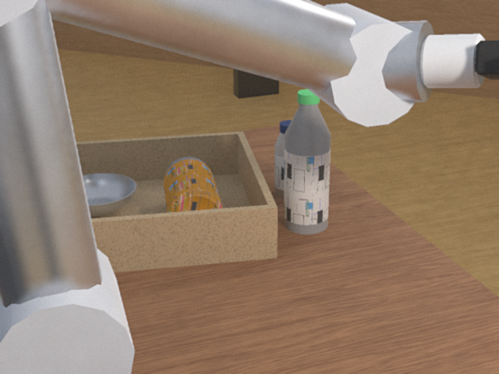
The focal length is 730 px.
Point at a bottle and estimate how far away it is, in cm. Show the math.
Pixel: (306, 168)
Opposite edges: (284, 161), (329, 162)
Span in the image = sqrt((329 - 284)^2 + (162 - 161)^2) = 45 px
True span ≈ 6.1 cm
Depth = focal length * true span / span in the image = 730 * 6.1 / 45 = 99.0 cm
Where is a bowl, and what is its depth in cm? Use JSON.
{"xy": [107, 192], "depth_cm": 115.8}
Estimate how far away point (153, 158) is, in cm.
121.0
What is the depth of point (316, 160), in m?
1.003
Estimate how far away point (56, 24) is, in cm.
490.3
